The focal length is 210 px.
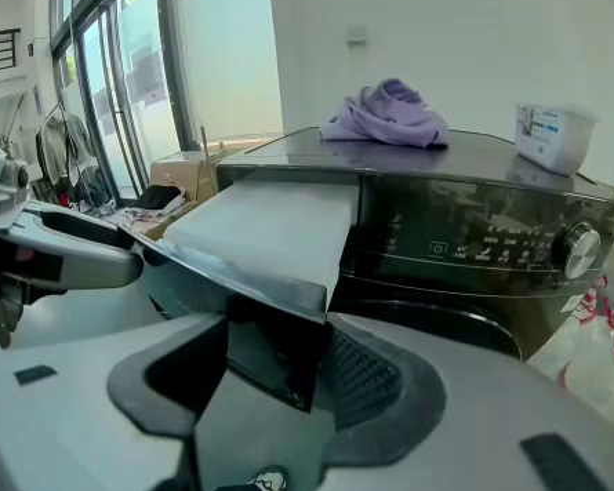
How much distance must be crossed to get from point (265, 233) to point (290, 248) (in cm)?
2.3

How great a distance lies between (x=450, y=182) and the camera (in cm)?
17.5

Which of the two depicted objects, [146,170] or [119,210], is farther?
[119,210]

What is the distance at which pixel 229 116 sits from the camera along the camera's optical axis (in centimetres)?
117.7

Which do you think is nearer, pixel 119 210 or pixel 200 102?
pixel 200 102

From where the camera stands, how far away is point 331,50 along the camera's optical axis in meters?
0.67

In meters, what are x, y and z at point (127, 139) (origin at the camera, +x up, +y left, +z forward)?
(0.992, 1.744, 1.414)

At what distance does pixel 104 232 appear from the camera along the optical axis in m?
0.15

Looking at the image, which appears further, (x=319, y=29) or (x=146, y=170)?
(x=146, y=170)

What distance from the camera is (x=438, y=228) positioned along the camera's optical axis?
0.20 metres

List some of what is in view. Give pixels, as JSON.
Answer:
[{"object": "panel", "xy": [271, 351]}]

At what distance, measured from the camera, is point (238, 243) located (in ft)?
0.46

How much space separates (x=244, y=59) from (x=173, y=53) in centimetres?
62.4

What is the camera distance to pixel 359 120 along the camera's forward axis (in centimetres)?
31.7

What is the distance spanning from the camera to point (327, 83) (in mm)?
763

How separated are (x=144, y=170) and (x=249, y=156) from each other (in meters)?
2.13

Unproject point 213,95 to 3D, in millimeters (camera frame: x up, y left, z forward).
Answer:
(1024, 630, 1108)

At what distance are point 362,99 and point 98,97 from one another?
109.16 inches
